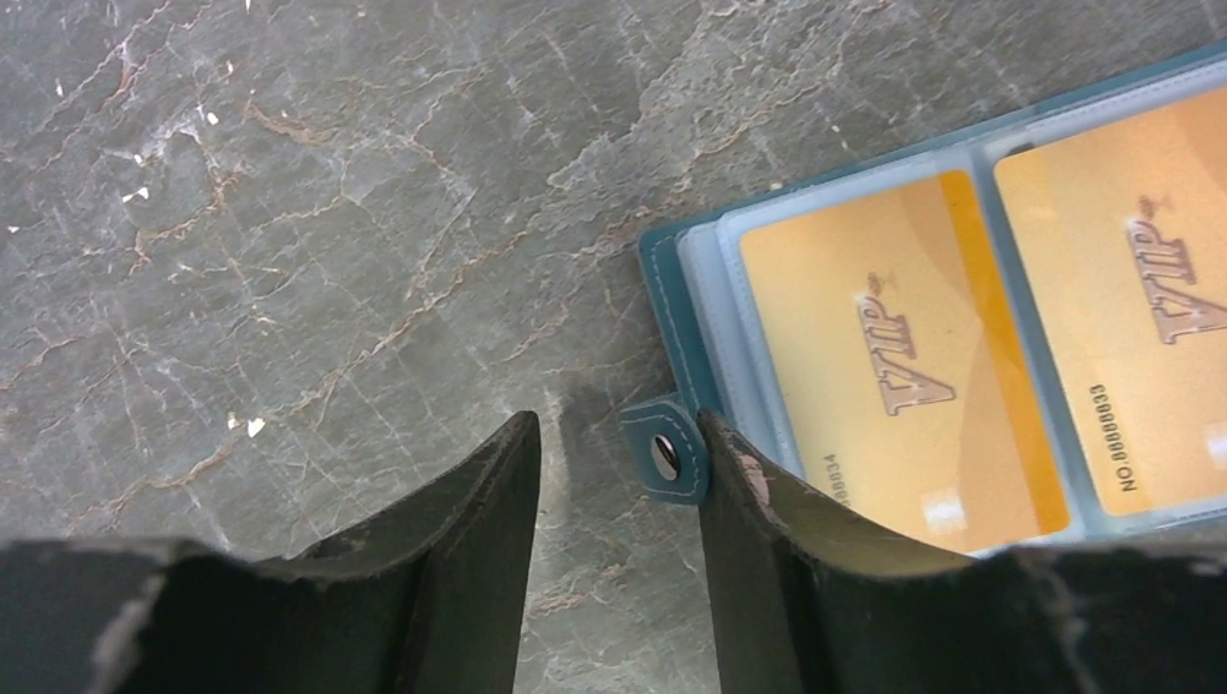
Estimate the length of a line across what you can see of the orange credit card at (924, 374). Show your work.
Actual size ≈ 5.4 cm
Edges: (789, 414), (1021, 346)
Apparent size = √((1021 - 789)² + (414 - 346)²) = 242 px
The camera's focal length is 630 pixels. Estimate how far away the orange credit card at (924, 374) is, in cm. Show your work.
Depth = focal length × actual size / apparent size = 630 × 5.4 / 242 = 14.1 cm
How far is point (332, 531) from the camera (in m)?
0.179
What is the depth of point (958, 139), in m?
0.150
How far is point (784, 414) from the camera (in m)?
0.147
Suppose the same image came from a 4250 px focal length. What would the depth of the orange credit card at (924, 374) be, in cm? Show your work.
Depth = focal length × actual size / apparent size = 4250 × 5.4 / 242 = 94.8 cm
